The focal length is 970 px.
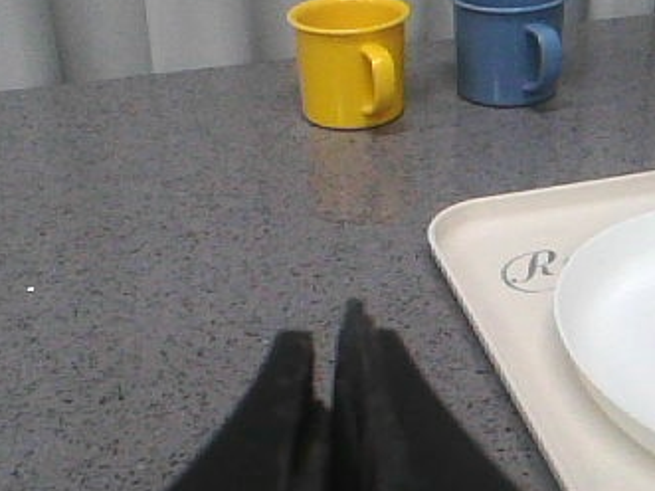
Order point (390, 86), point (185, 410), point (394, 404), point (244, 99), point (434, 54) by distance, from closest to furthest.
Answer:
1. point (394, 404)
2. point (185, 410)
3. point (390, 86)
4. point (244, 99)
5. point (434, 54)

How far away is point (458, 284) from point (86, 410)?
0.17 m

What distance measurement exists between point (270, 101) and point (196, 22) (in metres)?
0.10

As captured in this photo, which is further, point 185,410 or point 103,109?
point 103,109

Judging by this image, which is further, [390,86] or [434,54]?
[434,54]

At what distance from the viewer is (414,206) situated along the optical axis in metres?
0.52

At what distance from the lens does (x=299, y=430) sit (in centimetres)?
9.7

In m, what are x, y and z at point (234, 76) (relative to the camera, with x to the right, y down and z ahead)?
(-0.070, -0.127, 0.722)

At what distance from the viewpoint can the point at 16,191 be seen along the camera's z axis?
1.881 ft

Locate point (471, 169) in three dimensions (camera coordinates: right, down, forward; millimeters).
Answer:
(83, -44, 557)

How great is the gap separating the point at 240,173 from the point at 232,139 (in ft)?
0.17

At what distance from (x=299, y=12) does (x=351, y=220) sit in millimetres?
178

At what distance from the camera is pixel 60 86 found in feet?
2.38

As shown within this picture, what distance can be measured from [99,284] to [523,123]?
0.943 feet

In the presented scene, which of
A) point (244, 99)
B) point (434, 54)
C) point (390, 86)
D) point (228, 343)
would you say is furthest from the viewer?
point (434, 54)

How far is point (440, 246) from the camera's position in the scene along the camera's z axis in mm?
471

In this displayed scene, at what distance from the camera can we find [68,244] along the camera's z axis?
51.2 cm

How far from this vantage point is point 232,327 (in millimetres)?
435

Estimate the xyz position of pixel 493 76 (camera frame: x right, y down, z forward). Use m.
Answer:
(0.108, -0.110, 0.624)

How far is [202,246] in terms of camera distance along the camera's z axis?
1.642 ft

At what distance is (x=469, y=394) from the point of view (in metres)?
0.39

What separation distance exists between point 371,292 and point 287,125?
0.21 meters
